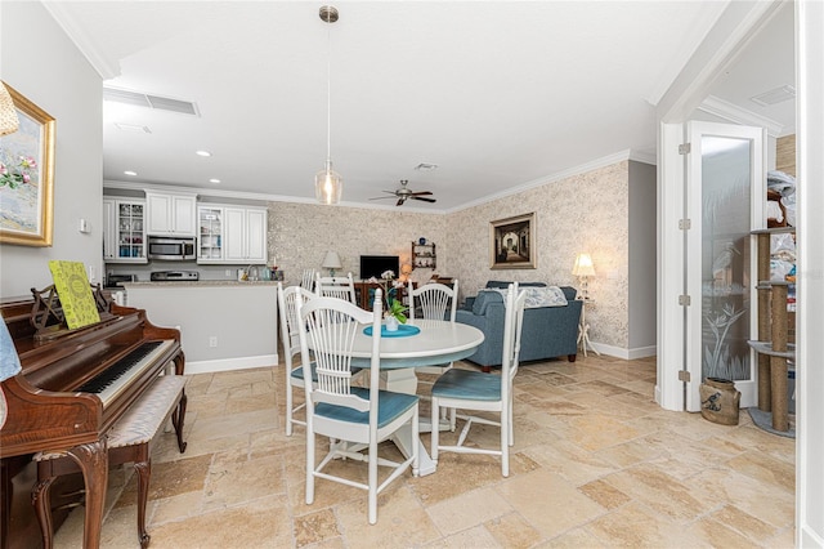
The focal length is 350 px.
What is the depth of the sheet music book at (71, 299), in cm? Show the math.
Opposite edges: (65, 260), (85, 326)
Physical size ≈ 32.8 cm
Size in the image = √((85 − 65)² + (326 − 260)²) = 69 px
Depth = focal length × physical size ÷ size in the image = 350 × 32.8 ÷ 69 = 166.4 cm
